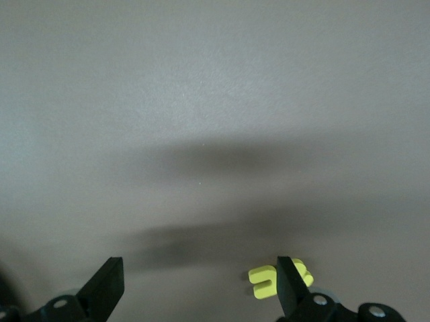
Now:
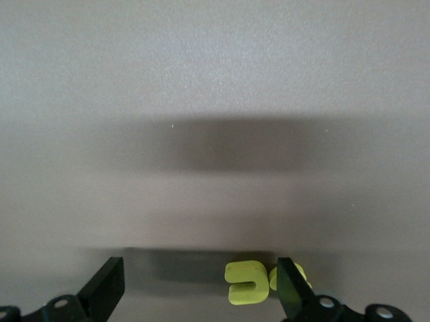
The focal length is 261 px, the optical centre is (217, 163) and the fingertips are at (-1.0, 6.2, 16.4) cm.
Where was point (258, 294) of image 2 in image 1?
[274, 288]
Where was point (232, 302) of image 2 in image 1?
[257, 297]
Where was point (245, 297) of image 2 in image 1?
[266, 292]
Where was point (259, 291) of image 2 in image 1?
[275, 285]
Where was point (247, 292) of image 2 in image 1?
[266, 288]
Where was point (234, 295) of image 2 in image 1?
[258, 292]
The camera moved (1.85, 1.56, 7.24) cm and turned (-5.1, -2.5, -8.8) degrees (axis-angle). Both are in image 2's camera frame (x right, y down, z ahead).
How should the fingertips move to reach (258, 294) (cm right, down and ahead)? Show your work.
Same point in image 1: (274, 288)
Lens distortion: small
With the camera's turn undone = (274, 288) rotated by (5.1, 2.5, 8.8) degrees = (266, 269)
Shift in y = 269 - 294 = -25 px
Pixels from centre = 269 - 163 = 106 px
Depth = (focal length * move down - pixels from centre * move ahead) / shift = (261 * 1.56 - 106 * 7.24) / (-25) = (407.16 - 767.44) / (-25) = -360.28 / (-25) = 14.4 cm
Right of the camera = (x - centre x) * depth / focal length = (258 - 217) * 14.4 / 261 = 2.3 cm
Down from the camera = (y - centre y) * depth / focal length = (294 - 163) * 14.4 / 261 = 7.2 cm
Offset = (right, down, depth) - fingertips = (2.3, 7.2, 14.4) - (-1.0, 6.2, 16.4) = (3.3, 1.0, -2.0) cm
Between the fingers? maybe
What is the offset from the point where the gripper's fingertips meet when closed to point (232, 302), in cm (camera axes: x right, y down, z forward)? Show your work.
Same point in image 1: (257, 297)
Lens distortion: small
With the camera's turn undone = (257, 297) rotated by (5.1, 2.5, 8.8) degrees = (248, 275)
Shift in y = 275 - 302 = -27 px
Pixels from centre = 275 - 163 = 112 px
Depth = (focal length * move down - pixels from centre * move ahead) / shift = (261 * 1.56 - 112 * 7.24) / (-27) = (407.16 - 810.88) / (-27) = -403.72 / (-27) = 15.0 cm
Right of the camera = (x - centre x) * depth / focal length = (232 - 217) * 15.0 / 261 = 0.9 cm
Down from the camera = (y - centre y) * depth / focal length = (302 - 163) * 15.0 / 261 = 8.0 cm
Offset = (right, down, depth) - fingertips = (0.9, 8.0, 15.0) - (-1.0, 6.2, 16.4) = (1.9, 1.8, -1.4) cm
Between the fingers? maybe
